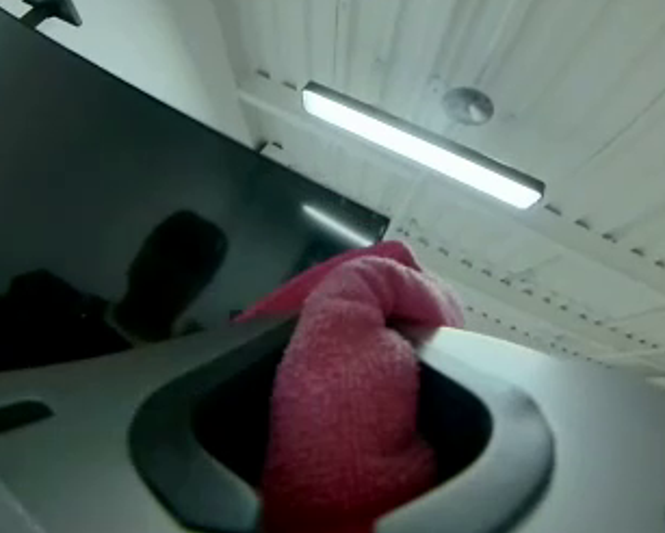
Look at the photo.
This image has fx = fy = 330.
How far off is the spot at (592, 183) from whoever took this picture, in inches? That's 57 inches.
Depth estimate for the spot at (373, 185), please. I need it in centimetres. 262 centimetres from the camera.
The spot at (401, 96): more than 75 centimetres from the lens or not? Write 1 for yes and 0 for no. 1
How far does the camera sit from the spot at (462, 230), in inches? It's 104 inches away.
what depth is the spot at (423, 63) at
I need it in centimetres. Close to 128 centimetres.
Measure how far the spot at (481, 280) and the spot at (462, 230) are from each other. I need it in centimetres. Best guess: 91 centimetres.
